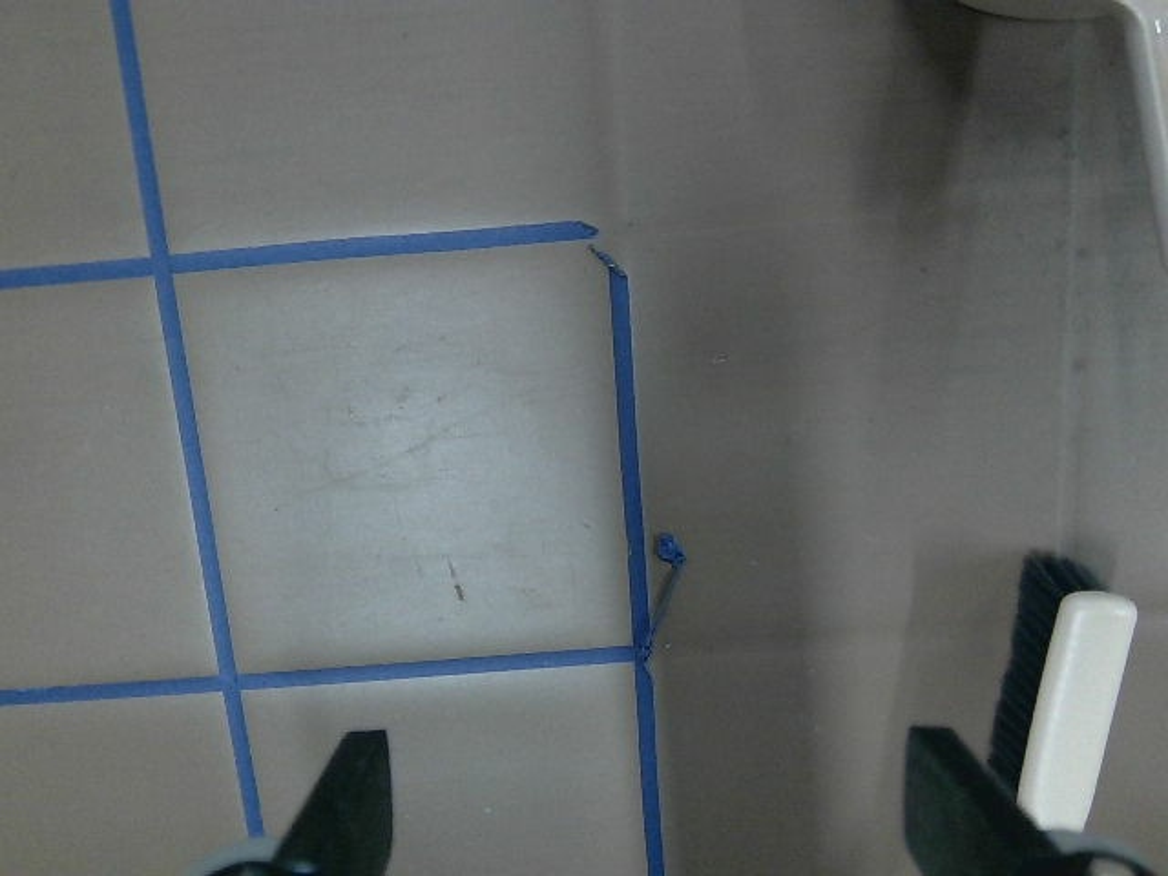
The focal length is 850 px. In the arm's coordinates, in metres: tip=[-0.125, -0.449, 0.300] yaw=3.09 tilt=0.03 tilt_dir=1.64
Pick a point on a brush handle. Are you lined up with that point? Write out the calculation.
Brush handle: at (1097, 621)
Going straight down, the gripper lands at: (612, 463)
Gap right in the picture ≈ 0.242 m
Gap up in the picture ≈ -0.076 m
Picture right, in the arm's axes = (cos(yaw), sin(yaw)) = (cos(3.09), sin(3.09)) = (-0.999, 0.052)
Picture up, in the arm's axes = (-sin(yaw), cos(yaw)) = (-0.052, -0.999)
Move = gap right × picture right + gap up × picture up = 0.242 × (-0.999, 0.052) + (-0.076) × (-0.052, -0.999) = (-0.238, 0.089) m
Target = tip + move = (-0.125, -0.449) + (-0.238, 0.089) = (-0.363, -0.360) m
Distance to move = √((-0.238)² + 0.089²) = 0.254 m
Lined up (within 0.02 m)? 0.254 ≥ 0.02, so no
